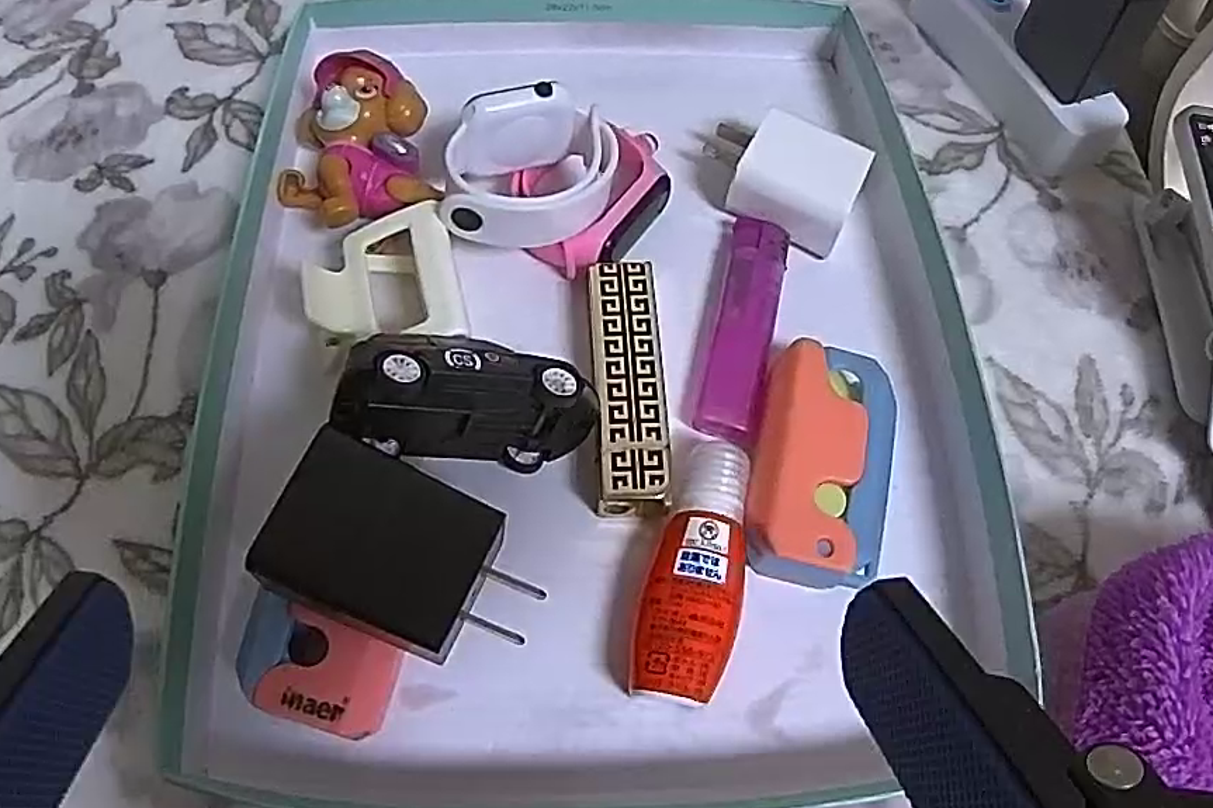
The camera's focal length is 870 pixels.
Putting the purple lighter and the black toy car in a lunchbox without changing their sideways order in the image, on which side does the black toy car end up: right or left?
left

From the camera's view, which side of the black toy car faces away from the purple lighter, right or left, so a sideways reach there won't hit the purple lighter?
left

